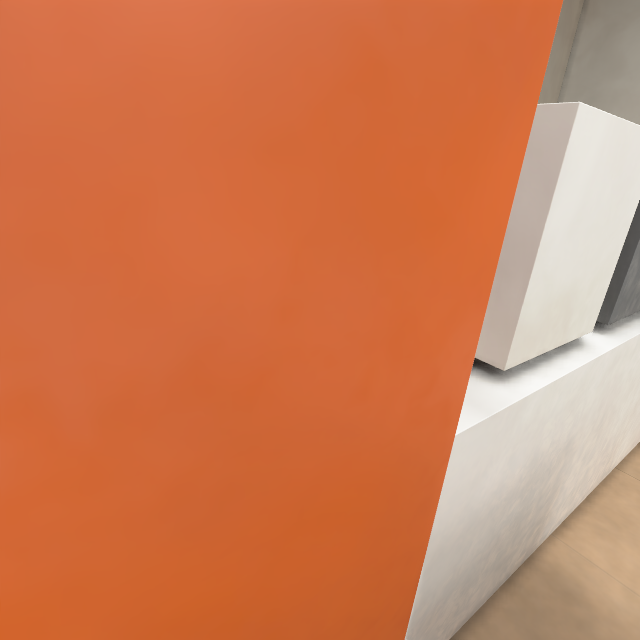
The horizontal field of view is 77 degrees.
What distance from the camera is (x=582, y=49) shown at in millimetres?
3383

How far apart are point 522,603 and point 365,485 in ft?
4.020

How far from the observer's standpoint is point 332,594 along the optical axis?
289mm

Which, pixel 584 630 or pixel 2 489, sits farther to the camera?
pixel 584 630

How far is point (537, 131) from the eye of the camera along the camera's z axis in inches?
26.47

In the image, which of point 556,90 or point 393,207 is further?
point 556,90

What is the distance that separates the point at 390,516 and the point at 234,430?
18.2cm

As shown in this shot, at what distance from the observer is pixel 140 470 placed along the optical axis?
158 mm

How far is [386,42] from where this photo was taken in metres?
0.160

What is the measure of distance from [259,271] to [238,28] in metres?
0.080

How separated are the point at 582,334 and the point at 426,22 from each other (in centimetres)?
104.7

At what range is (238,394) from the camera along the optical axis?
0.175 m

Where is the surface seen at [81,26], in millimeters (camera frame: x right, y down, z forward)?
(-61, -75, 103)

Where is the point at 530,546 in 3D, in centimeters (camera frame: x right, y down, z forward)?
(64.4, 69.3, 123.0)

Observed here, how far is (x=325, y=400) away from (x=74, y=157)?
15.1cm

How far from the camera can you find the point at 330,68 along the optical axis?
15.0 cm

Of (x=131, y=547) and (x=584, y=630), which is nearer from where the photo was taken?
(x=131, y=547)

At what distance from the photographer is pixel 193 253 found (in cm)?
14.2

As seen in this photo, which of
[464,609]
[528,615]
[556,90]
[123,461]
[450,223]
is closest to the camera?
[123,461]

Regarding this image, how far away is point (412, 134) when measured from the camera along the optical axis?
186mm

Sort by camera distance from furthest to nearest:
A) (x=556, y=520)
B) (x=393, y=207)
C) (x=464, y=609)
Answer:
(x=556, y=520) > (x=464, y=609) > (x=393, y=207)

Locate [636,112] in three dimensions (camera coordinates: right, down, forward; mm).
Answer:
(2495, -1636, 3170)

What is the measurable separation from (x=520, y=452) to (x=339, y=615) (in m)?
0.693
